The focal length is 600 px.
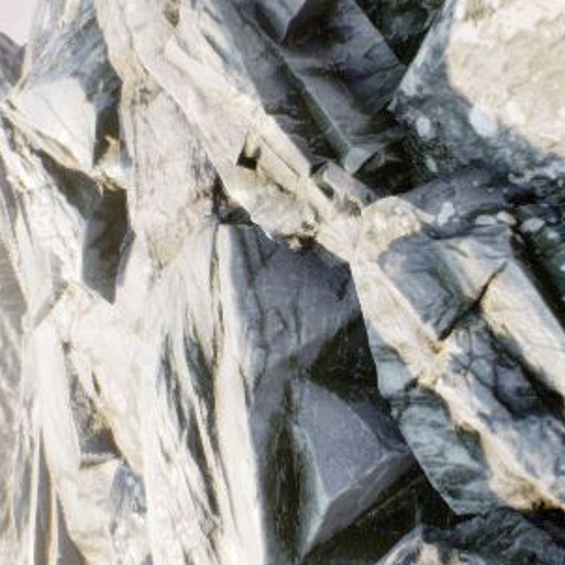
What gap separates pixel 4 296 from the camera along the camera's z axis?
2950 cm

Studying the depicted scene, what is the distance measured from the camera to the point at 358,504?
6.00 m

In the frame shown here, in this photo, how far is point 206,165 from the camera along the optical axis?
27.7ft

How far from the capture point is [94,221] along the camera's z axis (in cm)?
1140

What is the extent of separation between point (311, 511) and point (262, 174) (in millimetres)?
3564

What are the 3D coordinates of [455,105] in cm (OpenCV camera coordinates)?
(152, -157, 540)

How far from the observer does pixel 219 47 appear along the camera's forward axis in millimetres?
5798

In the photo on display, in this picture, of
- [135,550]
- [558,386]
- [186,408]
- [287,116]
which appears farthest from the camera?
[135,550]

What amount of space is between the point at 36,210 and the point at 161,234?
4.70 m

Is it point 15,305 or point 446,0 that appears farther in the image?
point 15,305

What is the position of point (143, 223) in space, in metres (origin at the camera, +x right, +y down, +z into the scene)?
(-2.34, -0.97, 9.86)

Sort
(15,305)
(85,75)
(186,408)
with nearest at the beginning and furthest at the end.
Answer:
(186,408) → (85,75) → (15,305)

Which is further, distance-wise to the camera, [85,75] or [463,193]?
[85,75]

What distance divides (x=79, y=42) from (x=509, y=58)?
370 inches

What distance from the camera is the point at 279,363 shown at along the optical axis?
6394 millimetres

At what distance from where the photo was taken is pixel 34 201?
41.9 ft

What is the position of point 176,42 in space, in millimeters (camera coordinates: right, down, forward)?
(-1099, -2465, 6127)

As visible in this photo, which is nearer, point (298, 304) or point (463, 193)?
point (463, 193)

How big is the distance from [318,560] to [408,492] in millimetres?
1161

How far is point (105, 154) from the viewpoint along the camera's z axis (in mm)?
10800

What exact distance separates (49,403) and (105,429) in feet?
12.3

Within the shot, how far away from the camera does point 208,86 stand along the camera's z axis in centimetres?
626

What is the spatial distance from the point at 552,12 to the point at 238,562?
6.04 metres
